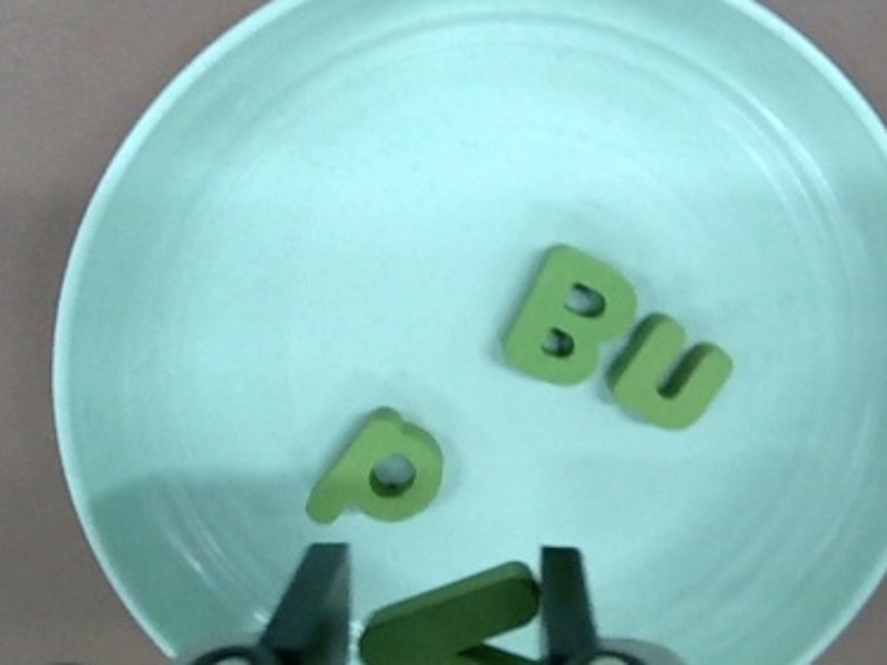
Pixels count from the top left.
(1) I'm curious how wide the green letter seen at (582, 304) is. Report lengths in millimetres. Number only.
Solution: 21
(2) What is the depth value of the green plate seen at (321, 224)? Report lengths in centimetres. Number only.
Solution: 20.8
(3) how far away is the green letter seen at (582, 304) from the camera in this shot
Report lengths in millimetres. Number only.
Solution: 216
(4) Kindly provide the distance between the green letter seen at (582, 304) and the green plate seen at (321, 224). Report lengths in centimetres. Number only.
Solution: 6.3
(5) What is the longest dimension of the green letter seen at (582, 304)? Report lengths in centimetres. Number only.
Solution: 3.0
